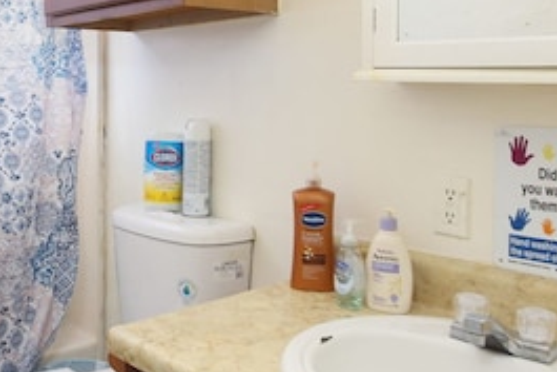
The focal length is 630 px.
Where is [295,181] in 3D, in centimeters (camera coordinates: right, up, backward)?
(3, 1, -142)

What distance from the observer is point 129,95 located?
185cm

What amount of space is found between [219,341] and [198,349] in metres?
0.05

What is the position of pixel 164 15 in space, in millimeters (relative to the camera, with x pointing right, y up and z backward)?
(-264, 399, -1437)

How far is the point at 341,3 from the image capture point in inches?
50.6

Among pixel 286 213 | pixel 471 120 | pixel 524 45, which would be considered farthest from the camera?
pixel 286 213

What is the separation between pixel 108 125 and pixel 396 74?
1127 mm

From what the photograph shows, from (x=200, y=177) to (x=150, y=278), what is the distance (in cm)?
27

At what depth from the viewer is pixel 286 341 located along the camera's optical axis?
1.04 m

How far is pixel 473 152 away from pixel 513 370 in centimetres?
35

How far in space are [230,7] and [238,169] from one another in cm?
41

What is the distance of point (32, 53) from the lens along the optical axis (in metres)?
1.80

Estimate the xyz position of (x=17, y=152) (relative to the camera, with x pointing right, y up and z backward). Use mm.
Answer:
(-782, 95, -1803)

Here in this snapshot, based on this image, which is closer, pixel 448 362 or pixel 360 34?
pixel 448 362

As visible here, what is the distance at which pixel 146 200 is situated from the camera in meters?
1.64

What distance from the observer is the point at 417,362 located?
1080 millimetres

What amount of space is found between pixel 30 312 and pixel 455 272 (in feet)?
4.23

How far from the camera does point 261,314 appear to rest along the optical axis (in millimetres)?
1153

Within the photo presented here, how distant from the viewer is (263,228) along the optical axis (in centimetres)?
150

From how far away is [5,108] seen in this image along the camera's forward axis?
5.77ft

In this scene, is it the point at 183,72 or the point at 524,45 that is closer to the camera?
the point at 524,45

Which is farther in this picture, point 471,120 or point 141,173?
point 141,173

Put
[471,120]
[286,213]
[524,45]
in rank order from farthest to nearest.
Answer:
[286,213] > [471,120] > [524,45]
